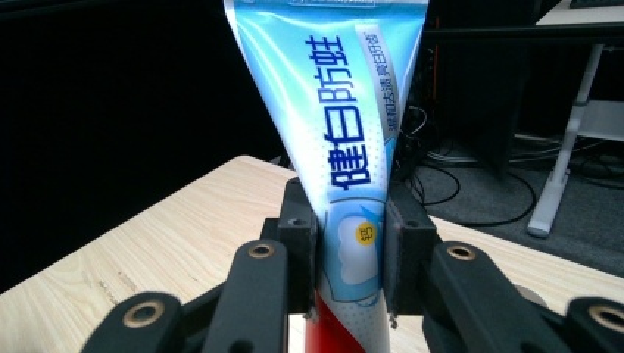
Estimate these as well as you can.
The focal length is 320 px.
Input: Find the depth of the spot at (x=493, y=137). Use millimetres. Format: JSON
Output: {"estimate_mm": 1364}
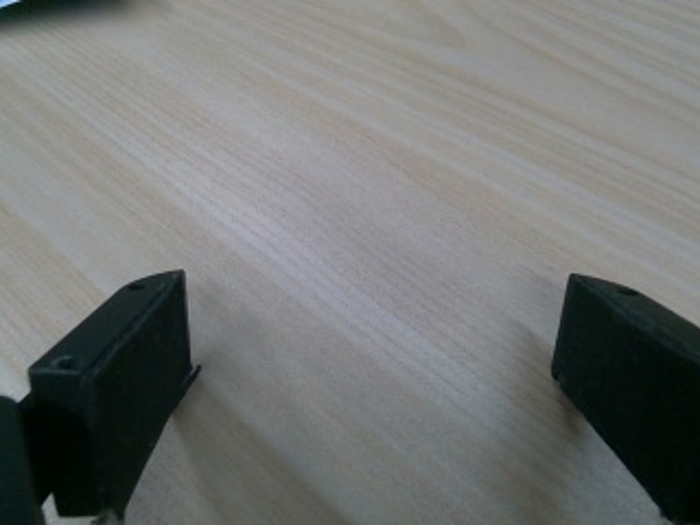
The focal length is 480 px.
Input: Find the depth of the spot at (x=447, y=138). Use millimetres. Format: JSON
Output: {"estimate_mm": 137}
